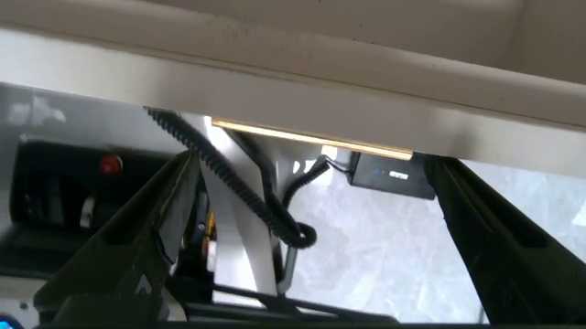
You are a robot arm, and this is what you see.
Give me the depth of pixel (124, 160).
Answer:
Approximately 0.464m
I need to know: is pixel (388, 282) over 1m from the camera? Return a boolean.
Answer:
False
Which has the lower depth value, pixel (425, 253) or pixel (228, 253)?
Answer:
Pixel (228, 253)
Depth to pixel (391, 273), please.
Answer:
Approximately 0.774m
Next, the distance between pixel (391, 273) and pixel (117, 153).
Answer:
Approximately 0.689m
